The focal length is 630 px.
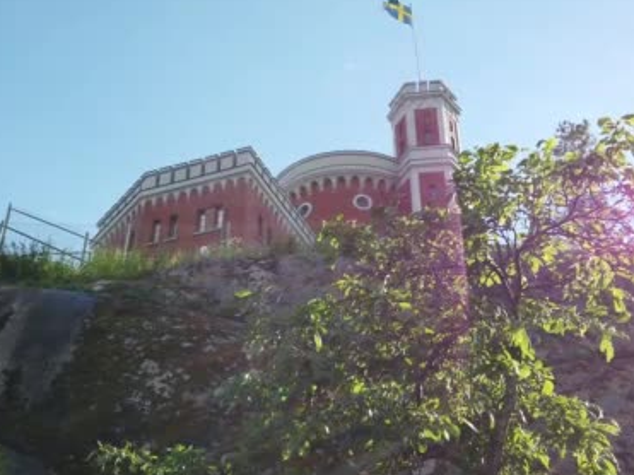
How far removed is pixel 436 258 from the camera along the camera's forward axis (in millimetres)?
5147

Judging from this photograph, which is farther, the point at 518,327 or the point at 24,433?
the point at 24,433

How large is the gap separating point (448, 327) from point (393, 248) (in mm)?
761

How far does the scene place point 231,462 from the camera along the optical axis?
15.7 ft

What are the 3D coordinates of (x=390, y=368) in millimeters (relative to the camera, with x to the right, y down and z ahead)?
(587, 1046, 5031)

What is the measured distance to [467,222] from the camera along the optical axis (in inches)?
195

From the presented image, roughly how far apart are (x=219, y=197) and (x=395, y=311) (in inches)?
1121

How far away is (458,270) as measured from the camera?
5086 millimetres

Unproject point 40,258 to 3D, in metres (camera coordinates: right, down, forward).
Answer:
(-5.52, 0.43, 12.59)

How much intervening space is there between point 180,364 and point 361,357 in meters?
4.25

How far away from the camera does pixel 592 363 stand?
8.64 m

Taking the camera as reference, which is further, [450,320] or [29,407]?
[29,407]

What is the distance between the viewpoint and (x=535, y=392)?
4.61 metres

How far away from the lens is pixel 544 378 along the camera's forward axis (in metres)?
4.37

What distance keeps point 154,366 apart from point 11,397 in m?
1.85

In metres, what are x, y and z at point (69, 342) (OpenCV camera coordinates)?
(-3.58, 1.52, 9.10)

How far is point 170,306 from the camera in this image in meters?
10.2

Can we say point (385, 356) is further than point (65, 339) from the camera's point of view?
No

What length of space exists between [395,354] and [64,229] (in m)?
15.1

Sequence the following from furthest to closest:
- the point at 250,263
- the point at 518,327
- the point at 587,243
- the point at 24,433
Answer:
the point at 250,263, the point at 24,433, the point at 587,243, the point at 518,327

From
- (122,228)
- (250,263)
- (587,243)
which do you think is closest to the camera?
(587,243)

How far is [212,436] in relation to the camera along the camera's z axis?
7.28 m

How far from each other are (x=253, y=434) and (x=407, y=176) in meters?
37.6
